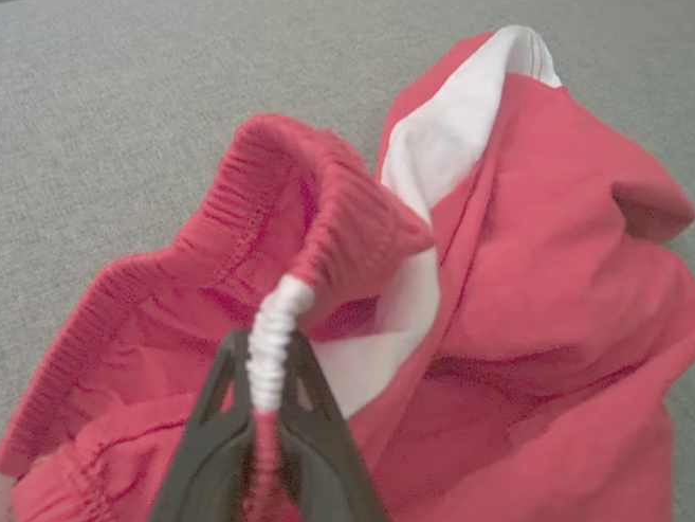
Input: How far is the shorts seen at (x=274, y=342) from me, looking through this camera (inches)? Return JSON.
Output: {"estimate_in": 3.4}
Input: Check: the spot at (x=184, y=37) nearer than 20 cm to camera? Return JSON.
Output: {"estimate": false}
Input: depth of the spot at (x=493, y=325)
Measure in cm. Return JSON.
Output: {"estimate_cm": 14.7}
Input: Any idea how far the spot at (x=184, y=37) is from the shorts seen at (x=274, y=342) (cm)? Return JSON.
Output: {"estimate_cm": 24.3}
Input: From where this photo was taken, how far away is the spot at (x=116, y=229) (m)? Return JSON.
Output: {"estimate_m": 0.187}
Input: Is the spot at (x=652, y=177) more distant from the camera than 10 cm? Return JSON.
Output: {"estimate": true}
